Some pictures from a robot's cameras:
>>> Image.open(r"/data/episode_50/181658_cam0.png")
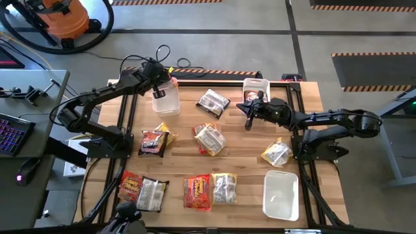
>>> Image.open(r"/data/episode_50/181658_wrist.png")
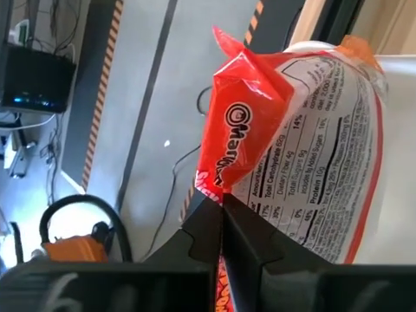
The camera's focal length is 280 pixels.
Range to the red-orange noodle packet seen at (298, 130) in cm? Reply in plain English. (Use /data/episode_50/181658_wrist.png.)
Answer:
Its depth is about 11.1 centimetres.
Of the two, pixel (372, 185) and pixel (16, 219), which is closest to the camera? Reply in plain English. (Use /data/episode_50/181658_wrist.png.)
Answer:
Should be pixel (372, 185).
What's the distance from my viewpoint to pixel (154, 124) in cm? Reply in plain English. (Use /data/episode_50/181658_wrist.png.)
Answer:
Its depth is about 166.8 centimetres.
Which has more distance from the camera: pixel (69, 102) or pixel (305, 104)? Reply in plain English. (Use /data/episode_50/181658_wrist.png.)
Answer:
Farther: pixel (69, 102)
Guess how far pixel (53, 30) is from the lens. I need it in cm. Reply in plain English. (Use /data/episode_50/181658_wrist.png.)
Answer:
The camera is 259.1 centimetres from pixel (53, 30).
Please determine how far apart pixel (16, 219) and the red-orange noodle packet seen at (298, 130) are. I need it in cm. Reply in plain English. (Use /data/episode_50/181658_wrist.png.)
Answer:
Straight line: 397.6 centimetres.
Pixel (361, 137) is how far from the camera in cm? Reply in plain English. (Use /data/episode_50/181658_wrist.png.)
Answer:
That's 12.3 centimetres.
